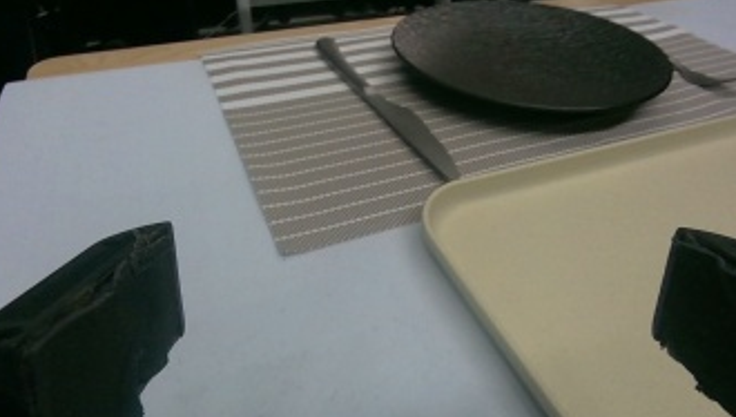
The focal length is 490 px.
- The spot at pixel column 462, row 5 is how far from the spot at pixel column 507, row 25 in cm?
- 4.6 centimeters
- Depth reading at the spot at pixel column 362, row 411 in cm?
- 17.0 centimeters
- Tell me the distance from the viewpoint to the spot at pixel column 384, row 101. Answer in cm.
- 34.3 centimeters
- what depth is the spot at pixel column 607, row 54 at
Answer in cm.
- 39.2 centimeters
